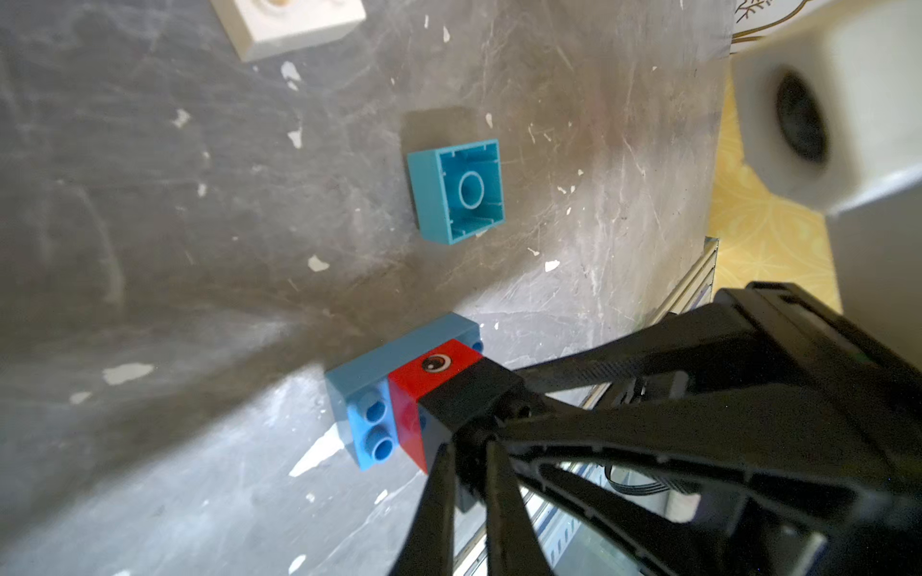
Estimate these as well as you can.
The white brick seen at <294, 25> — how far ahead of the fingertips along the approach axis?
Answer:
approximately 34 millimeters
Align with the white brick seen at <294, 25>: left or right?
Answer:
left
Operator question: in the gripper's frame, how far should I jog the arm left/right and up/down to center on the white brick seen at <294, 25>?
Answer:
left by 42 millimeters / up by 104 millimeters
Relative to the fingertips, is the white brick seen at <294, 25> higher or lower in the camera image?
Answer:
higher
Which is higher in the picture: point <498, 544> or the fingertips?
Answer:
the fingertips
